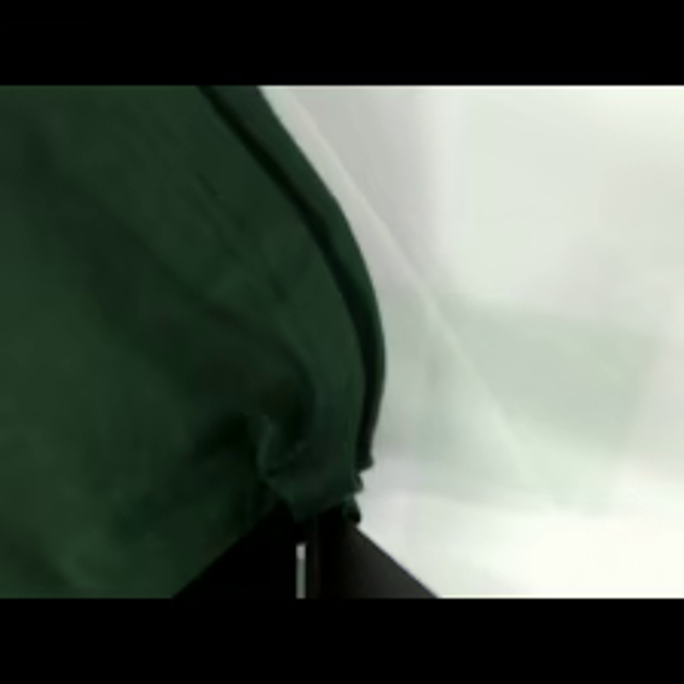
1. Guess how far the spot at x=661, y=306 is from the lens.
11 cm
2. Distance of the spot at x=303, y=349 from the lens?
13 cm
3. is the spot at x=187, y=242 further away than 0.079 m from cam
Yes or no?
yes
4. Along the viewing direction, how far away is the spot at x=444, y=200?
11 cm
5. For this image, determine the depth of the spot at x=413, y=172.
11 cm
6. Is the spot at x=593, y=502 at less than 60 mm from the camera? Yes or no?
no
